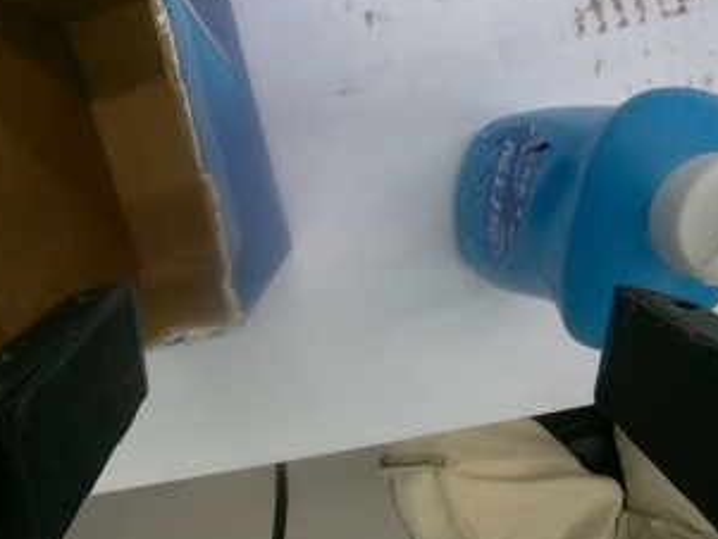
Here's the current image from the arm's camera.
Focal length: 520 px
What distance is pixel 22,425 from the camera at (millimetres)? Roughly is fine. 58 millimetres
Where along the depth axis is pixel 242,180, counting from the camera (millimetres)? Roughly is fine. 194 millimetres
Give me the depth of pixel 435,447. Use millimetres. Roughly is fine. 476 millimetres
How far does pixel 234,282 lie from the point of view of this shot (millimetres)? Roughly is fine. 151 millimetres
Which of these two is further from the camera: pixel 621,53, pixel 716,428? pixel 621,53
